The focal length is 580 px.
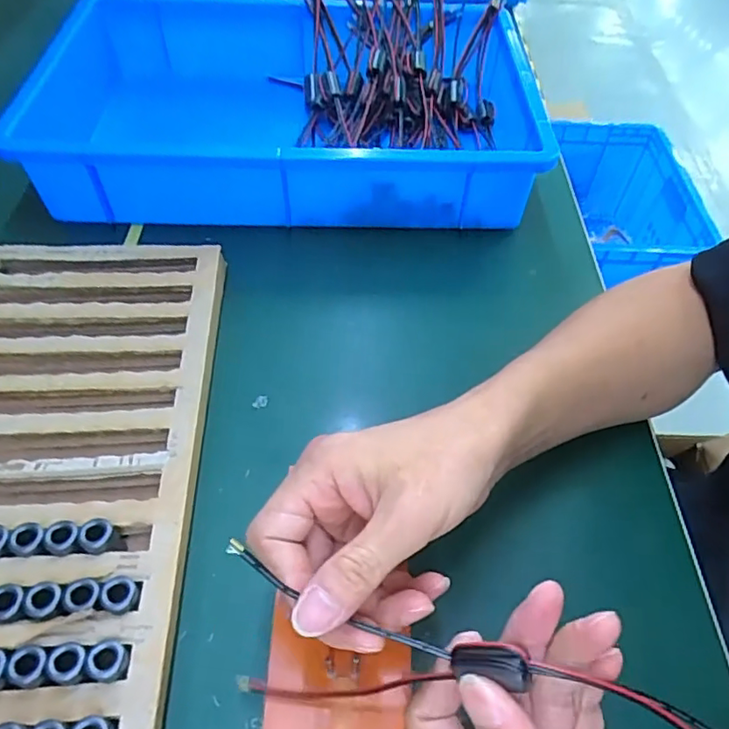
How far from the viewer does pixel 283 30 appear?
0.588 metres

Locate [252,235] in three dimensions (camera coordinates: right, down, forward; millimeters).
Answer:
(-93, -107, 497)

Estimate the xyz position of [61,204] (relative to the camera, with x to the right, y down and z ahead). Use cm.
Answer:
(-23.7, -12.4, 47.2)

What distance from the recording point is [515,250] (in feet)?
1.608

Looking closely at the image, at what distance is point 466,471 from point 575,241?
292 mm

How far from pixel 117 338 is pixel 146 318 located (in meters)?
0.024

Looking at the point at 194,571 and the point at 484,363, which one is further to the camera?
the point at 484,363

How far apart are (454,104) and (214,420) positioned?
15.86 inches

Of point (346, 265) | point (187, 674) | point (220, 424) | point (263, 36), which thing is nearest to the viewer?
point (187, 674)

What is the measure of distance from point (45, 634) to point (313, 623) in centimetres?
14.2

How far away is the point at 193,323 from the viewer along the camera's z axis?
40.6 centimetres

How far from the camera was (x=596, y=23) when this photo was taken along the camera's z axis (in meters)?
2.210

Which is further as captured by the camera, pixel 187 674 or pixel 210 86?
pixel 210 86

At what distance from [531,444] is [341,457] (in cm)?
11.8

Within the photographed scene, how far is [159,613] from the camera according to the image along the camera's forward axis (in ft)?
0.935

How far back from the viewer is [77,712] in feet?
0.844

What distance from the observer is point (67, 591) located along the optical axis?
0.281 m

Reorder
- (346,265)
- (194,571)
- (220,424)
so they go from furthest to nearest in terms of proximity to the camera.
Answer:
(346,265) → (220,424) → (194,571)

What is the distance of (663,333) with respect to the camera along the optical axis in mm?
358

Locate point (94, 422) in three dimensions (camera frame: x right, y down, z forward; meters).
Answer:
(-0.164, 0.036, 0.355)

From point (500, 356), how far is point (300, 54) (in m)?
0.377

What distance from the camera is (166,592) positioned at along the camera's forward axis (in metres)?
0.291

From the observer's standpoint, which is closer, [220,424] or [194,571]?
[194,571]
